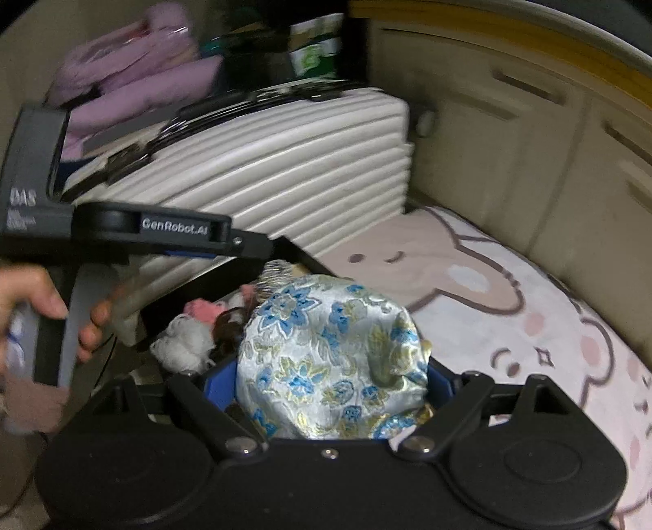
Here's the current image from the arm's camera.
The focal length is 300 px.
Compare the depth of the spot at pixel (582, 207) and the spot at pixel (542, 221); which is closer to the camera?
The spot at pixel (582, 207).
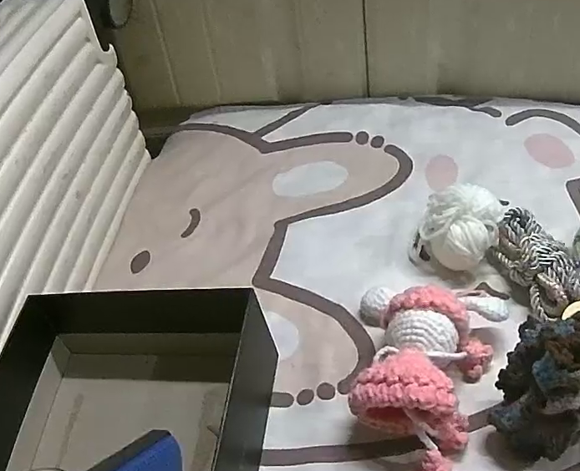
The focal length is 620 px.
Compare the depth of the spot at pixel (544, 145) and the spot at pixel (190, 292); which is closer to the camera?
The spot at pixel (190, 292).
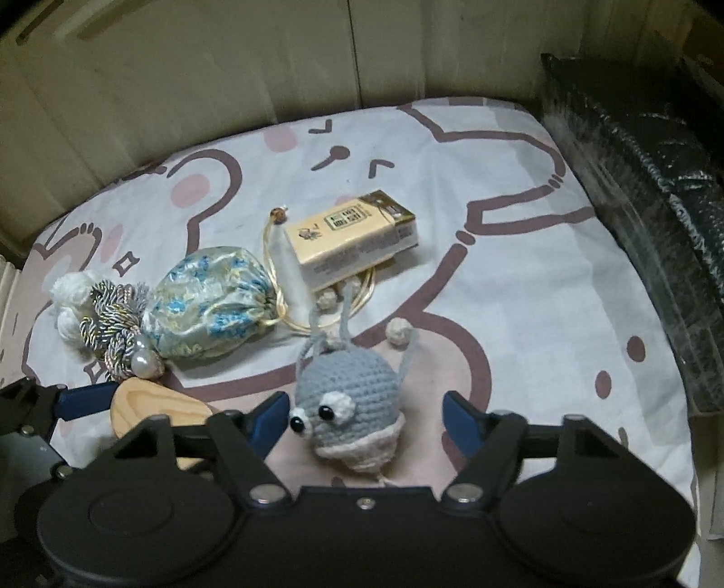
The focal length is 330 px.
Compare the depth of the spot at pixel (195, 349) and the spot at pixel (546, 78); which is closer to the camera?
The spot at pixel (195, 349).
